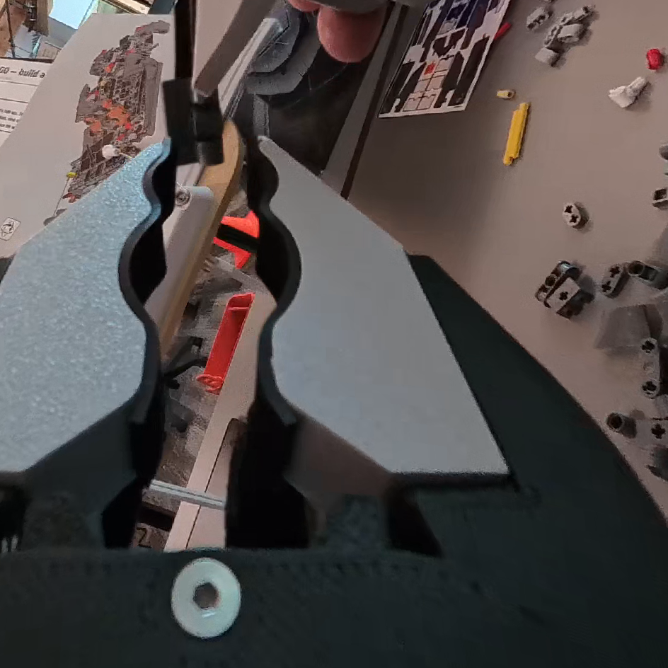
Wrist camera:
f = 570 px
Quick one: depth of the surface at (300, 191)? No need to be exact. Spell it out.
Four inches.
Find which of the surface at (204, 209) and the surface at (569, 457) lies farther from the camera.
The surface at (204, 209).
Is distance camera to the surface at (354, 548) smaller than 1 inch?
No.
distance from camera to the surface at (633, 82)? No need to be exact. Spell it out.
Twelve inches.
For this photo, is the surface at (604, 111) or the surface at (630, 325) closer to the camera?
The surface at (630, 325).
